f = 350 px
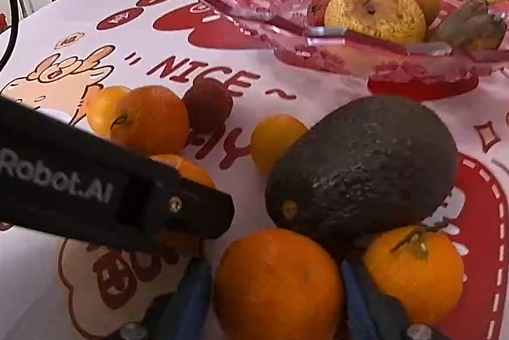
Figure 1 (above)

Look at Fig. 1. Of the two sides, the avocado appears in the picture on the right.
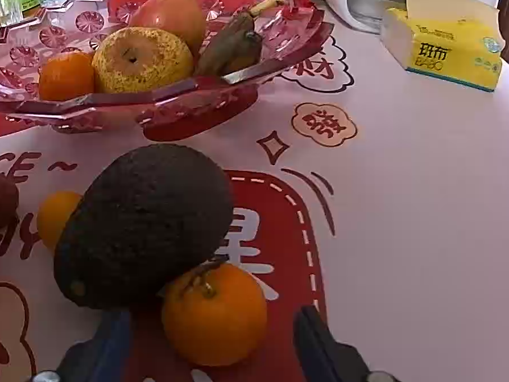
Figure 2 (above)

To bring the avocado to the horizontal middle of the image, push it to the right.
